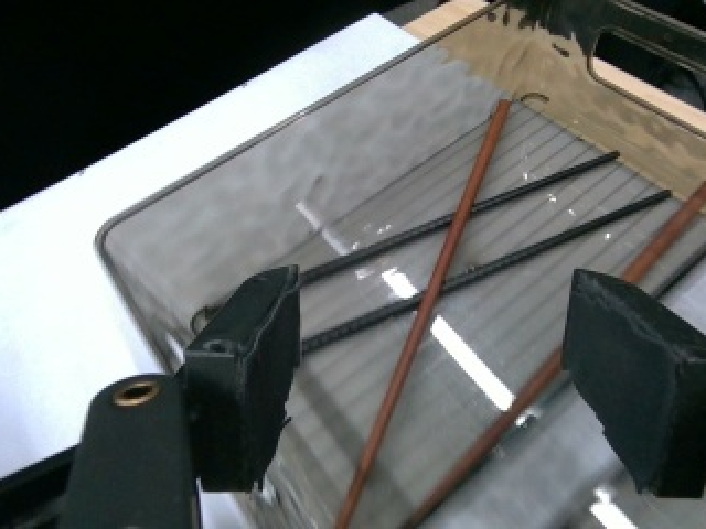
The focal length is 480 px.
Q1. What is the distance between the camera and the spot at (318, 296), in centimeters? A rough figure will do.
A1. Roughly 25 cm from the viewpoint.

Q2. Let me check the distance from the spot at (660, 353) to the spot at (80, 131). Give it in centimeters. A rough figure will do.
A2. Close to 41 cm.

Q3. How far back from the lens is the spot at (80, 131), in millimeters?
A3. Around 371 mm.

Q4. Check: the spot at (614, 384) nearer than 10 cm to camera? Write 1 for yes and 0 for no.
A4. 1

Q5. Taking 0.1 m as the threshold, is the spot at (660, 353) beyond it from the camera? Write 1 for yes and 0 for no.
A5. 0

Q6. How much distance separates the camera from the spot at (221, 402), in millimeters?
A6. 70 mm, roughly.

